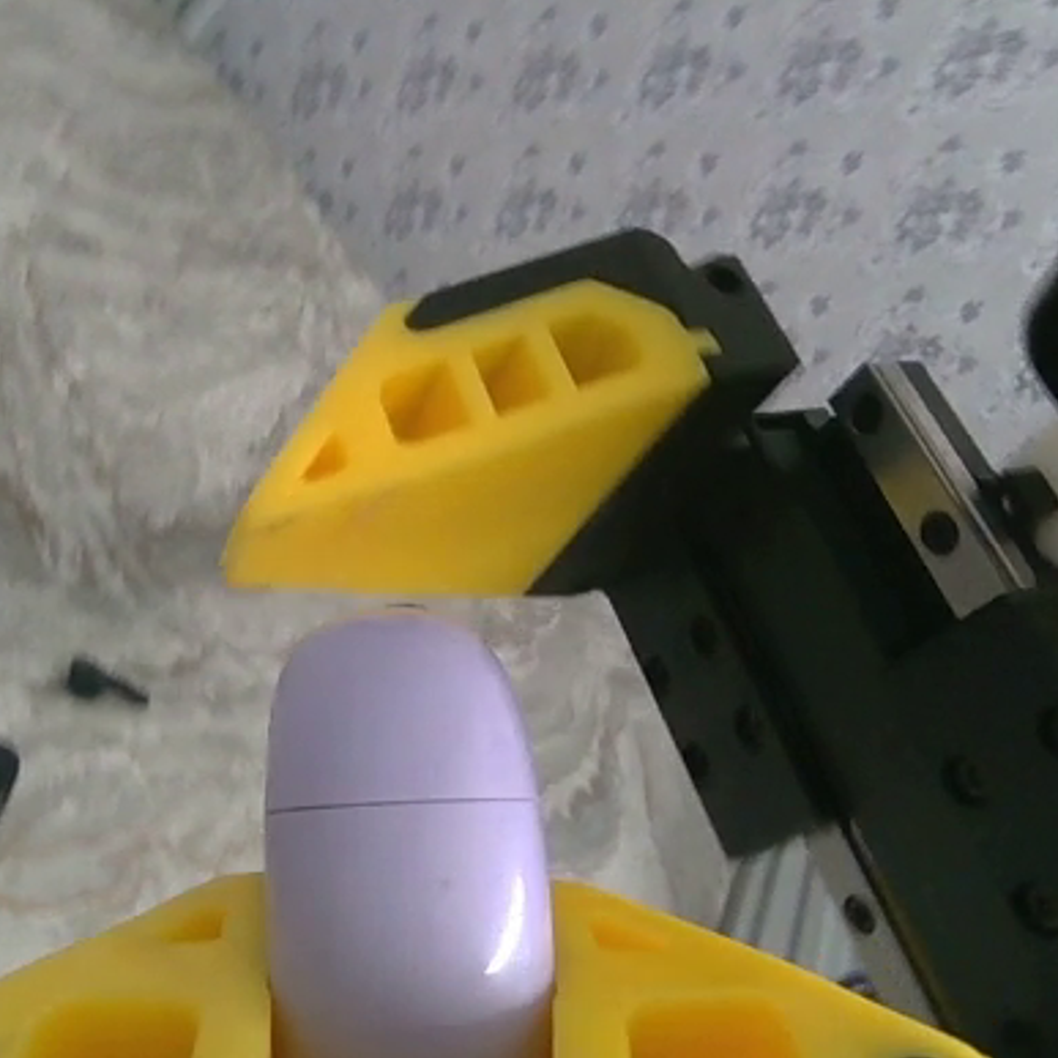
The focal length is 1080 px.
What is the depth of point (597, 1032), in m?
0.063
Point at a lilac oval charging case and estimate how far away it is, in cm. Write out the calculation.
Location: (408, 878)
Edge pixels: (270, 911), (548, 901)
Size in the image = √((548 − 270)² + (911 − 901)²) = 278 px
Actual size ≈ 1.8 cm
Depth = focal length × actual size / size in the image = 1080 × 1.8 / 278 = 7.0 cm
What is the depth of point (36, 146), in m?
0.543
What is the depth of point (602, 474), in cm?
13.9
